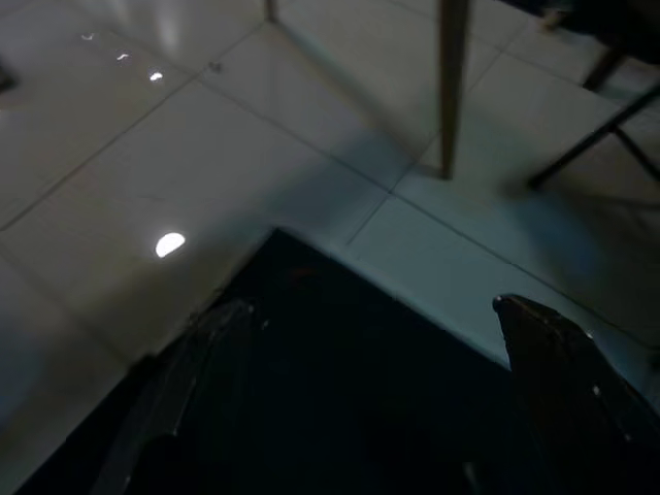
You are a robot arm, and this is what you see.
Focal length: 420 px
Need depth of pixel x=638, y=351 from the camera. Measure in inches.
About 31.1 in.

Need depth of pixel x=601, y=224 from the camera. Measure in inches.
About 34.9 in.

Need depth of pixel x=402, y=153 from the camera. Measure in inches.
About 37.3 in.

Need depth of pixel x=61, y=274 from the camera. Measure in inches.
About 32.7 in.

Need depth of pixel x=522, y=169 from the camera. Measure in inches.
About 37.1 in.

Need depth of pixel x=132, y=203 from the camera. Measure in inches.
About 34.3 in.

